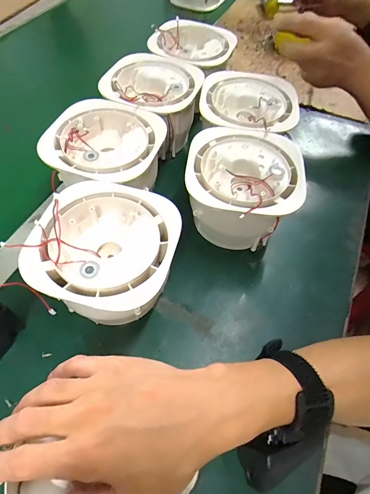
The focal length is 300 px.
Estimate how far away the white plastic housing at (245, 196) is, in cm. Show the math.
Edges: (243, 129), (243, 250)
Physical size ~ 15.8 cm
Size in pixels = 250 - 129 = 121 px
Depth = focal length * physical size / size in pixels = 300 * 15.8 / 121 = 39.2 cm
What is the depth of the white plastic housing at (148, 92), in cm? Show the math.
Edges: (111, 66), (185, 146)
Physical size ~ 17.5 cm
Size in pixels = sqrt((185 - 111)**2 + (146 - 66)**2) = 109 px
Depth = focal length * physical size / size in pixels = 300 * 17.5 / 109 = 48.2 cm
